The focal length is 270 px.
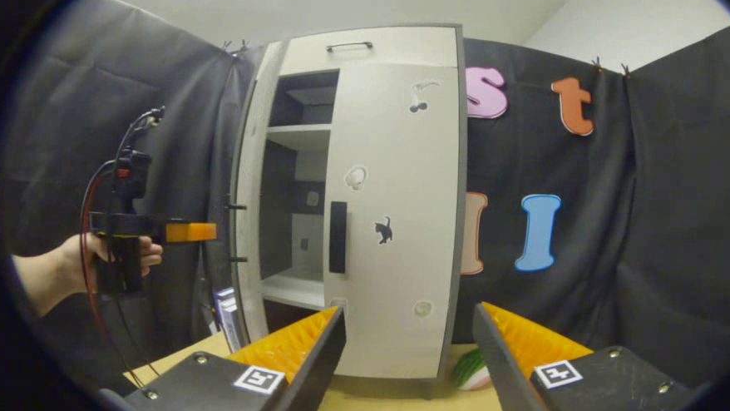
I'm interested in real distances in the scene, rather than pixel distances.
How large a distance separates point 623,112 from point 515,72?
0.523 m

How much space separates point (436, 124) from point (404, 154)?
0.094m

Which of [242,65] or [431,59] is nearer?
[431,59]

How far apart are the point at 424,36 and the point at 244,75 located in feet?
2.624

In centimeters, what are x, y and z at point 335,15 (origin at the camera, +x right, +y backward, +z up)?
(-33.6, -172.1, 181.9)

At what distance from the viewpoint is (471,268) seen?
0.860 meters

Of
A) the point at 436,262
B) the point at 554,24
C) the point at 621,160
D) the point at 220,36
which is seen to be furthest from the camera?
the point at 220,36

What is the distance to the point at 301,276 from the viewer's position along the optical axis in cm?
79.5

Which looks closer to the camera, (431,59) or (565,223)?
(431,59)

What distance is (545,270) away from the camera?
31.38 inches

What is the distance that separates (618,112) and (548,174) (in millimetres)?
497

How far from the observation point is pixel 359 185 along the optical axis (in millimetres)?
512

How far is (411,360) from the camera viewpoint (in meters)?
0.504

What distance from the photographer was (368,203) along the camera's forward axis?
1.667 ft

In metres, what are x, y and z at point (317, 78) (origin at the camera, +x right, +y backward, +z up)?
(-0.133, -0.603, 0.362)

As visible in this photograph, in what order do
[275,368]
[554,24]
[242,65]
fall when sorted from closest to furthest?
[275,368], [242,65], [554,24]

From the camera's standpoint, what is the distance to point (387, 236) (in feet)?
1.648

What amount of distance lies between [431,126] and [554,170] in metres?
0.613

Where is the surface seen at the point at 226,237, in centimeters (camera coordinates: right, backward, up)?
(-51.3, -88.1, -13.3)

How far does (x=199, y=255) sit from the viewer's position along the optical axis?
0.894m

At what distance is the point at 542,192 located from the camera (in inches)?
30.92

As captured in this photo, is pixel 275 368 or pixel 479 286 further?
pixel 479 286

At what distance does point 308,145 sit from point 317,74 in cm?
24.7
